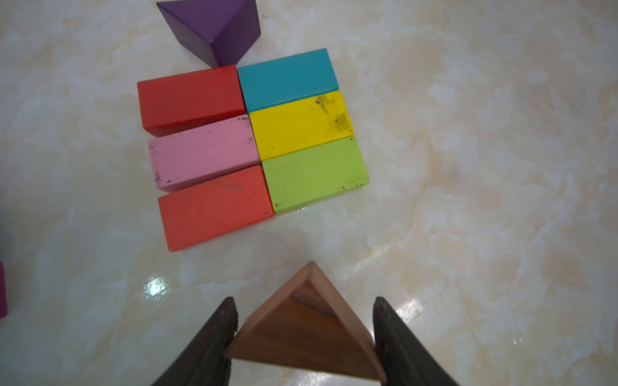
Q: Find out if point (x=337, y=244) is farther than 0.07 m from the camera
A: Yes
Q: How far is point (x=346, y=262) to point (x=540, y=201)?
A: The vector from point (x=346, y=262) to point (x=540, y=201) has a length of 0.143 m.
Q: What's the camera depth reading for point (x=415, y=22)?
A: Point (x=415, y=22) has a depth from the camera of 0.169 m.
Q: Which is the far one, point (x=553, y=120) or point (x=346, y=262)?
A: Between point (x=553, y=120) and point (x=346, y=262), the greater distance from the camera belongs to point (x=553, y=120).
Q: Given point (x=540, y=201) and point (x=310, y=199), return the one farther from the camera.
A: Measured from the camera, the farther of point (x=540, y=201) and point (x=310, y=199) is point (x=540, y=201).
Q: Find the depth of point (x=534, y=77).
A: Point (x=534, y=77) has a depth from the camera of 0.168 m.
